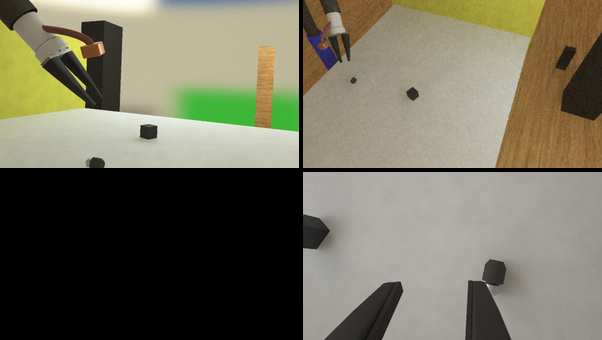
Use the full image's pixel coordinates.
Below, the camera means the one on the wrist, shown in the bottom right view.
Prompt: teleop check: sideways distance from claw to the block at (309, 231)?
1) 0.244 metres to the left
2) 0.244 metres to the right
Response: 1) 0.244 metres to the left

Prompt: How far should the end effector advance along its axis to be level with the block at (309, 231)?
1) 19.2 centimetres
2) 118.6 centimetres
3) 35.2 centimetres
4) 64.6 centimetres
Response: 1) 19.2 centimetres

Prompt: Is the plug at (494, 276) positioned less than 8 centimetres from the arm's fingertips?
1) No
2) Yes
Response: 1) No

